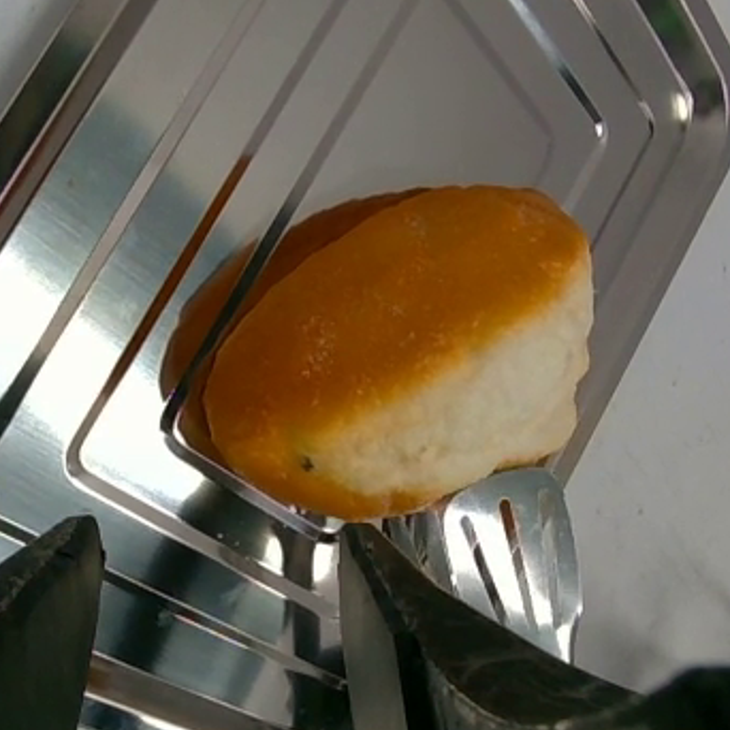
how far ahead along the gripper direction is the tray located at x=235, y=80
[a] 97 mm
[b] 161 mm
[b] 161 mm
How far left or right should I steer the arm to line up with the tray? No need to be exact.
1 mm right
